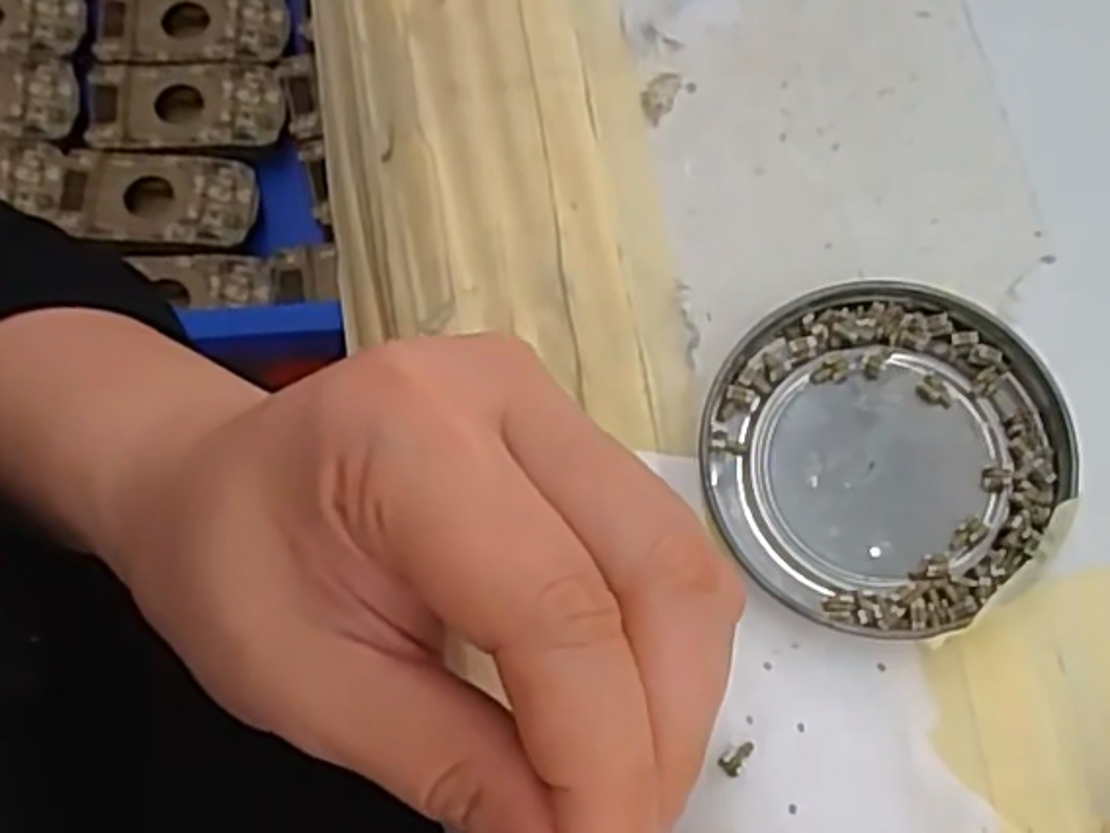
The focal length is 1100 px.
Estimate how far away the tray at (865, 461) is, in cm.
24.2
